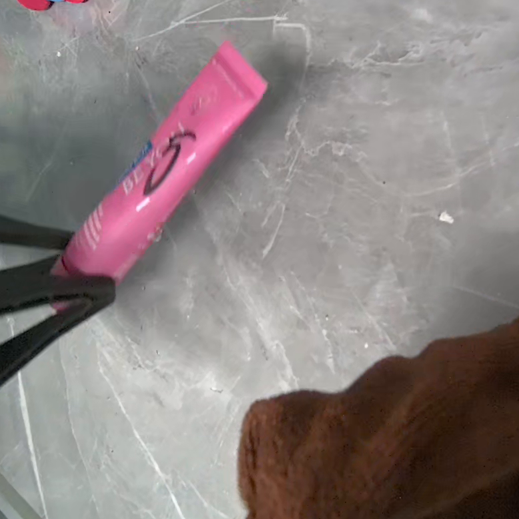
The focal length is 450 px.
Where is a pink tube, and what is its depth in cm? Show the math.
Position in the image: (118, 232)
Opposite edges: (86, 275), (248, 65)
Apparent span = √((248 - 86)² + (275 - 65)²) = 265 px
True span ≈ 12.6 cm
Depth = focal length · true span / apparent span = 450 · 12.6 / 265 = 21.4 cm
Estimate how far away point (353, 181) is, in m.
0.211
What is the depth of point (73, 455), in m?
0.294
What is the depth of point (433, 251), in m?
0.186
